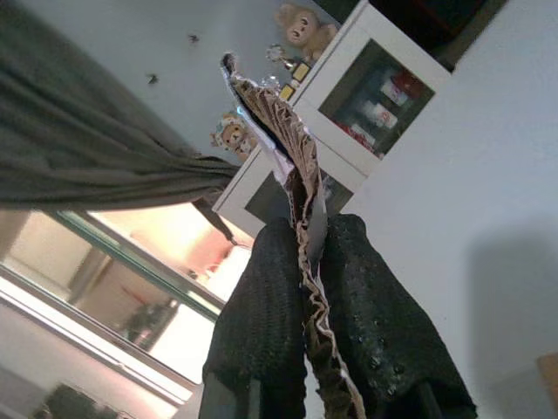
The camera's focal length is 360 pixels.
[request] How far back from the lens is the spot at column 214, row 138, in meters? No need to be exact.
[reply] 1.17 meters
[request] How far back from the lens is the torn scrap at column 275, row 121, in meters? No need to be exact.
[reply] 0.09 meters
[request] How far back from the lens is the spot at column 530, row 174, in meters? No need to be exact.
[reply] 0.24 meters
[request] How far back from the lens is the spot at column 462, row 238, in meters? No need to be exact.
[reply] 0.26 meters
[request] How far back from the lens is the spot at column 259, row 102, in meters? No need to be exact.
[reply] 0.09 meters
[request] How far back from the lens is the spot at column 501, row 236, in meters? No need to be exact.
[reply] 0.23 meters
